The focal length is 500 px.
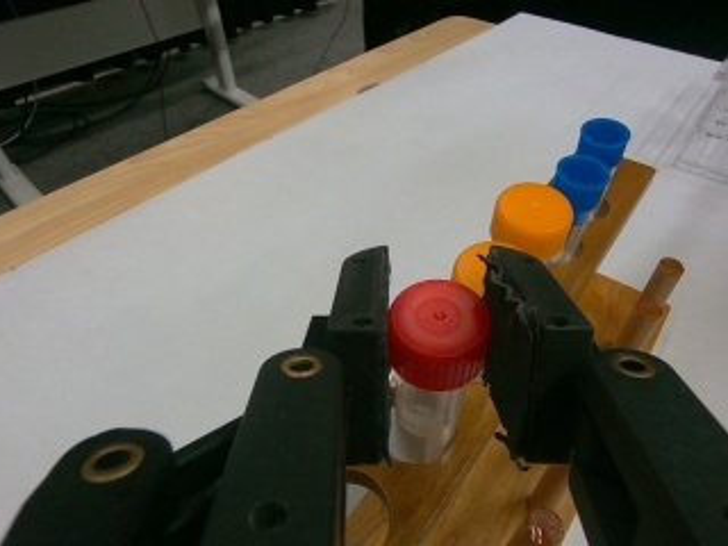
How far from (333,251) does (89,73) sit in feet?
6.724

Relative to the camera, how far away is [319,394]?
6.5 cm

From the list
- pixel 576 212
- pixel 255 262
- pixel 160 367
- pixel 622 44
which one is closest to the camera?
pixel 576 212

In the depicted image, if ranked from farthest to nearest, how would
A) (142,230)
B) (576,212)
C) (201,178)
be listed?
(201,178), (142,230), (576,212)

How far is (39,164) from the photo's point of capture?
5.146ft

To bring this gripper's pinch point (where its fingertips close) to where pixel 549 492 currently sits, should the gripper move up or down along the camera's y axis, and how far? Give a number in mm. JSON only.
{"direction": "down", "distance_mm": 69}

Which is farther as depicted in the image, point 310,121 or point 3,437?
point 310,121

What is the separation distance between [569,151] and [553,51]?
20.3 cm

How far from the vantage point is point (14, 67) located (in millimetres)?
1413

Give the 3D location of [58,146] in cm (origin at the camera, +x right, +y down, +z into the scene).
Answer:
(-98.7, -40.8, 164.3)

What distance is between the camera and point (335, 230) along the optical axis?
1.057ft

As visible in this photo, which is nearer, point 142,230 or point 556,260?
point 556,260

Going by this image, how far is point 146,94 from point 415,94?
1.738 metres

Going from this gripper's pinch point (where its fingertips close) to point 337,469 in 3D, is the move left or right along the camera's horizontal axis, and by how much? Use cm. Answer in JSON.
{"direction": "left", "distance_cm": 1.9}

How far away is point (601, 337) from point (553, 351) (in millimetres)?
185

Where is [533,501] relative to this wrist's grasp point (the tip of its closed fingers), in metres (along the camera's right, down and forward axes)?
(0.046, 0.075, 0.063)

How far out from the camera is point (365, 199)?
0.346 meters

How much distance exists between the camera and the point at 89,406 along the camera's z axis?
9.39 inches

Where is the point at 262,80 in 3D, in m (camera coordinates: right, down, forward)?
(-0.395, -0.754, 1.959)

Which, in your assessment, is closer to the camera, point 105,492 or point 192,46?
point 105,492

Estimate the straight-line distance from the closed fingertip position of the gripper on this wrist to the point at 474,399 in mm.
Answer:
38

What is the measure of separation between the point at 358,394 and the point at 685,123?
0.450m

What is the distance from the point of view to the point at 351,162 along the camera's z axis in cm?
37.9

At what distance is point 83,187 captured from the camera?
1.320ft

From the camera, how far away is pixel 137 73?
199.7 cm

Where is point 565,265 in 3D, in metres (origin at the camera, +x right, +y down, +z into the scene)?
(0.071, -0.003, 0.171)

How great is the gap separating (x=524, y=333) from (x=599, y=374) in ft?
0.042
